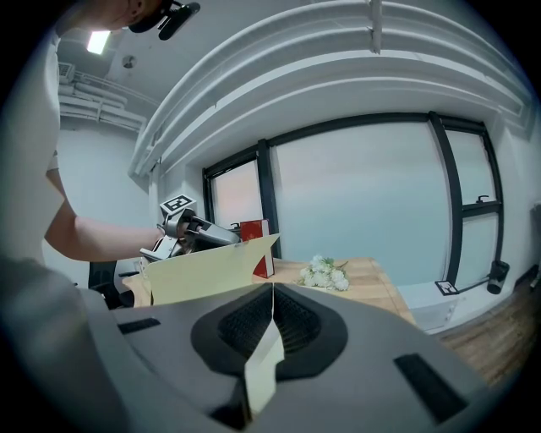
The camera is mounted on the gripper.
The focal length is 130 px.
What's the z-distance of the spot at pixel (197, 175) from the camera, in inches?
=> 57.0
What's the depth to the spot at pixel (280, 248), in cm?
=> 118.7
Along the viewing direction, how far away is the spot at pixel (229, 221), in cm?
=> 146.0
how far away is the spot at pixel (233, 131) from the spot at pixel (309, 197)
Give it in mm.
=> 886
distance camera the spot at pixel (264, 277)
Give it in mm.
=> 558
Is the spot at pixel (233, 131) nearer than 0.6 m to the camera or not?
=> Nope.
